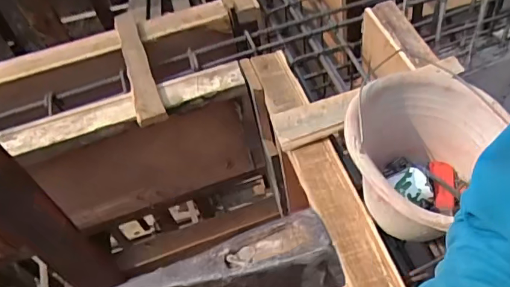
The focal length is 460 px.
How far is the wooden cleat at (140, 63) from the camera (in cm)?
95.6
